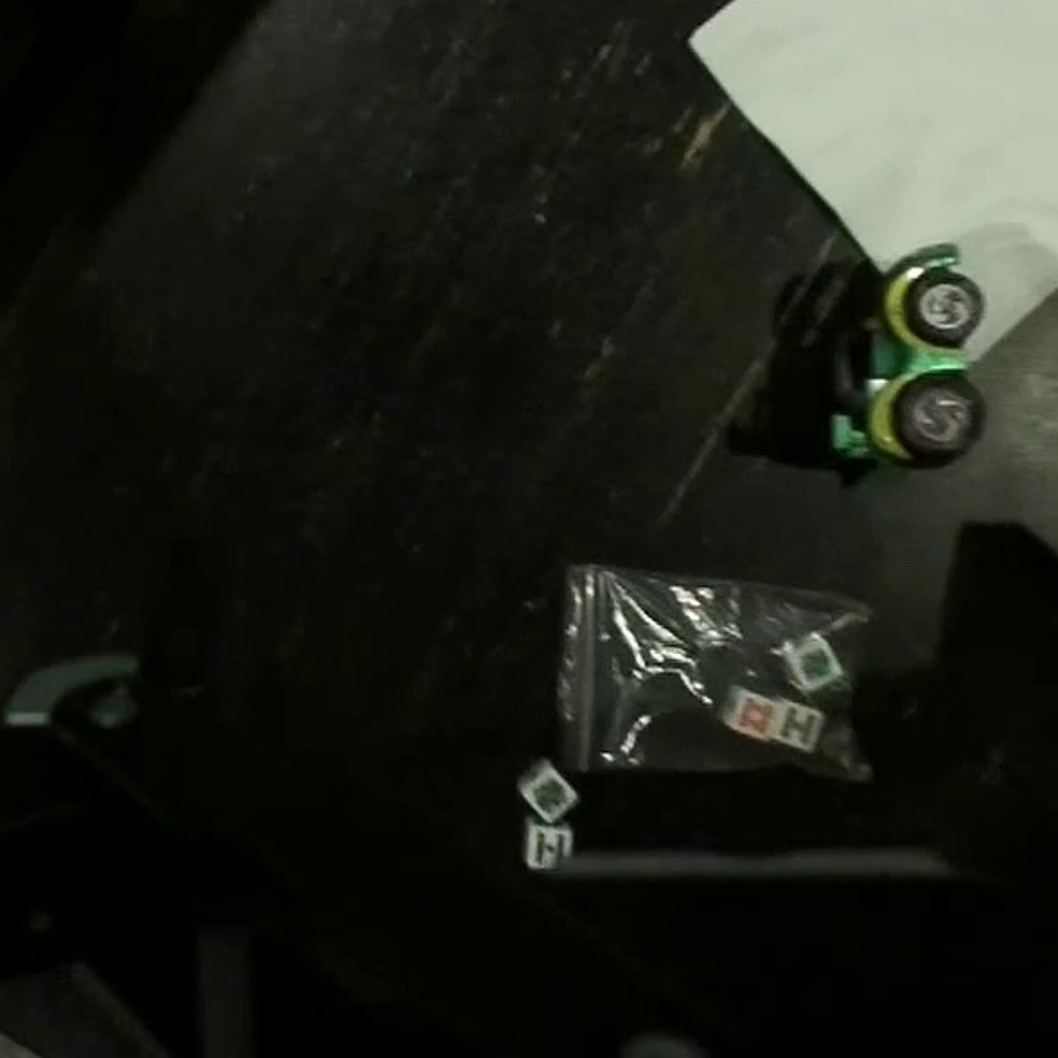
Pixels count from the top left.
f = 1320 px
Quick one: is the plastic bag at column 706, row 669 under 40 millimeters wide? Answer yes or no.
No
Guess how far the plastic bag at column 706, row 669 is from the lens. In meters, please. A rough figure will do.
About 0.50 meters.
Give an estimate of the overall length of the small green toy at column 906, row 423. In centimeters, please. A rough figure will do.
I'd put the small green toy at column 906, row 423 at 7 centimeters.
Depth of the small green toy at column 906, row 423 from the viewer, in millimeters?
Maybe 449 millimeters.
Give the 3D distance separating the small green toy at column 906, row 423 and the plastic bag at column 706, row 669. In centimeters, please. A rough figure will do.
Looks like 12 centimeters.
